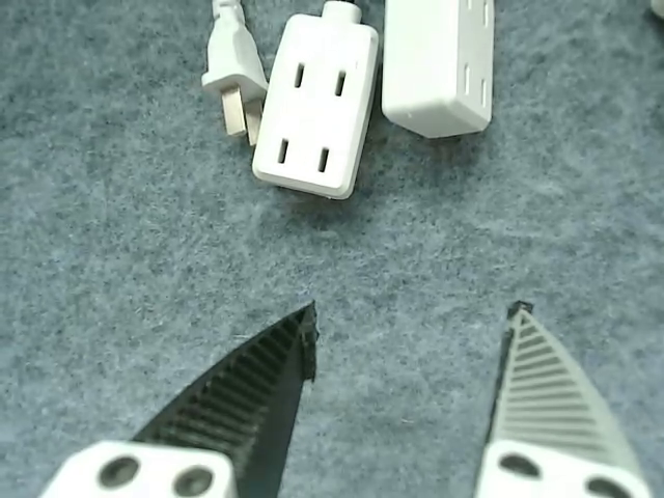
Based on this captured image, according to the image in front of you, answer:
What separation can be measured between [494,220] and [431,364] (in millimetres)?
50

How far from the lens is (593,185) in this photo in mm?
140

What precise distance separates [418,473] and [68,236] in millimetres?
148

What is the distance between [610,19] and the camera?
5.36 inches

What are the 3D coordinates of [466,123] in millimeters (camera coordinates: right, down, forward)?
(37, -34, 127)

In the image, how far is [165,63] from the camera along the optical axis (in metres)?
0.160

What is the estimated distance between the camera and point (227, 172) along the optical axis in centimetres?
15.9

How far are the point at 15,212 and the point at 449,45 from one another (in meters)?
0.161

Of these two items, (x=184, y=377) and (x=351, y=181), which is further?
(x=184, y=377)

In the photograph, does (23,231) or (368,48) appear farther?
(23,231)

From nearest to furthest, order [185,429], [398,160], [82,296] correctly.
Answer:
[185,429] → [398,160] → [82,296]

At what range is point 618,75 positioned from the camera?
13.7 centimetres

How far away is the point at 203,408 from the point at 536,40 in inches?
5.33

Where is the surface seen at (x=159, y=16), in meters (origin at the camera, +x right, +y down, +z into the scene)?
(-0.058, -0.079, 0.159)

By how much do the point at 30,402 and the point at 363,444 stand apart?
0.418 ft

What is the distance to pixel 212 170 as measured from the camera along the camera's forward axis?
0.160m

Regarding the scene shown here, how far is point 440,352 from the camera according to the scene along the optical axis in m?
0.152

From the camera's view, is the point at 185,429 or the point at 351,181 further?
the point at 351,181

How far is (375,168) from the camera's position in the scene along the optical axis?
151 millimetres

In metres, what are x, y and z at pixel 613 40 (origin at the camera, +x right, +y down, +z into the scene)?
(0.082, -0.061, 0.136)

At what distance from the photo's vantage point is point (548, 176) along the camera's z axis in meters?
0.142

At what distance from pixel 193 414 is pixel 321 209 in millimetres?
83

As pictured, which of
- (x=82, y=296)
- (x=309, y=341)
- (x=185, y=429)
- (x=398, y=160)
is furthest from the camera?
(x=82, y=296)
